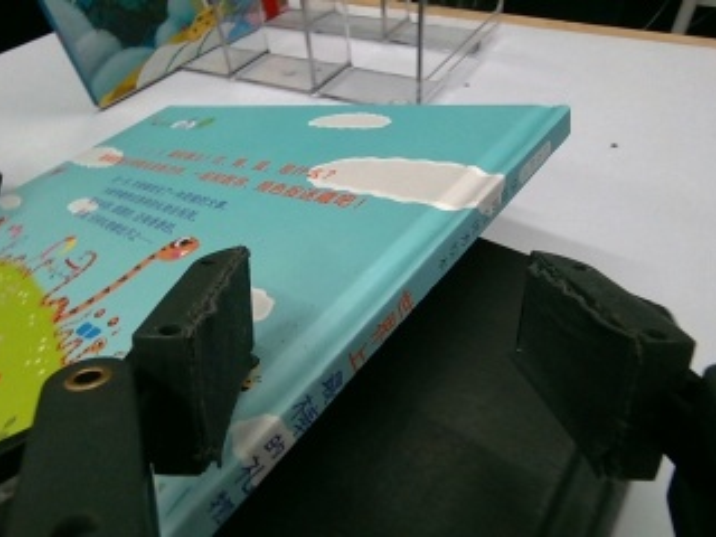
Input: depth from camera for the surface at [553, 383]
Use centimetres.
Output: Depth: 8.9 centimetres.
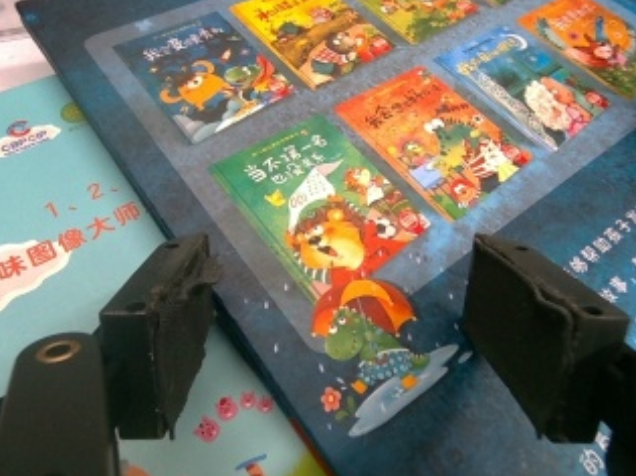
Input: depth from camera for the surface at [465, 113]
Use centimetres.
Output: Depth: 14.8 centimetres.
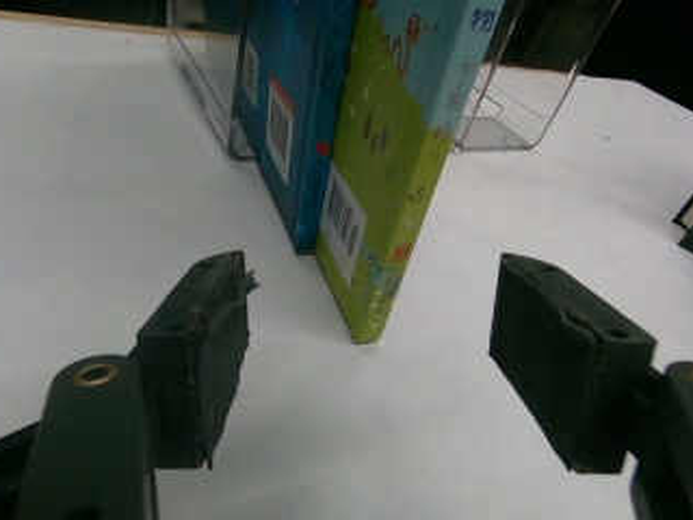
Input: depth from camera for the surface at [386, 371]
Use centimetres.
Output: Depth: 16.1 centimetres.
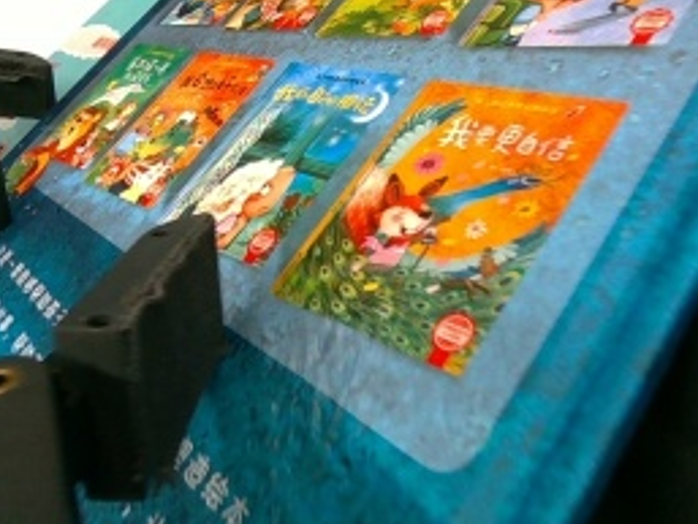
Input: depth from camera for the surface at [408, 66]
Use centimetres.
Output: Depth: 12.2 centimetres.
